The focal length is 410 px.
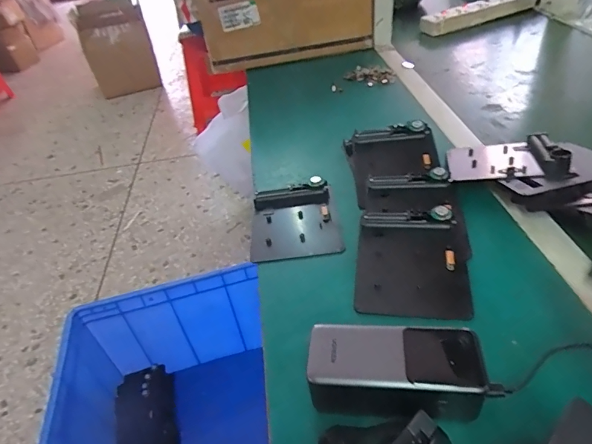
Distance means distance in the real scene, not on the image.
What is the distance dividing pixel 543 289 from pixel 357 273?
0.588 feet

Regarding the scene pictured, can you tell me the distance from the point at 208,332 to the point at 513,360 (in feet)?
3.094

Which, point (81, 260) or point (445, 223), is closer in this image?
point (445, 223)

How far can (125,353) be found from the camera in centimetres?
112.3

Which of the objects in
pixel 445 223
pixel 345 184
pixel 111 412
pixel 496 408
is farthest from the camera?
pixel 111 412

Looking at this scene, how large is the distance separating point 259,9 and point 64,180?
1.936m

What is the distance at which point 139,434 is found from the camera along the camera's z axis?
103.9 cm

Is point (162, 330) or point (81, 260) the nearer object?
point (162, 330)

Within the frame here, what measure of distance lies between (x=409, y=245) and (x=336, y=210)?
116 millimetres

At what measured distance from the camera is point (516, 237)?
1.506 ft

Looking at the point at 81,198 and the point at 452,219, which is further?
the point at 81,198

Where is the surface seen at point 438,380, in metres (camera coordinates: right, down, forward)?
(0.102, 0.113, 0.295)

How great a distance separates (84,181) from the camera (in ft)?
7.496

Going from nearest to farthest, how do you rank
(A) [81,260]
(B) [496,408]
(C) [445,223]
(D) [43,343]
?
(B) [496,408]
(C) [445,223]
(D) [43,343]
(A) [81,260]

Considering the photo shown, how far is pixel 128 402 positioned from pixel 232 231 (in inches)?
32.29

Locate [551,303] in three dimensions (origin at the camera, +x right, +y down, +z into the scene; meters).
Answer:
(0.238, 0.076, 0.387)

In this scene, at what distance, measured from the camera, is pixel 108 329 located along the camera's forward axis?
1.058m

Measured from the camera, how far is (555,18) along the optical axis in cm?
101.9

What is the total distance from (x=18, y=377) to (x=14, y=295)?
1.377 feet

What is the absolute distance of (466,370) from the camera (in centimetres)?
29.5

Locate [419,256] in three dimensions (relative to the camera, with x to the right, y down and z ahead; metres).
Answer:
(0.130, 0.036, 0.436)

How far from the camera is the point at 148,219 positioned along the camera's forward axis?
1.909 meters

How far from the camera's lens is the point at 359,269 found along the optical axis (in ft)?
1.468
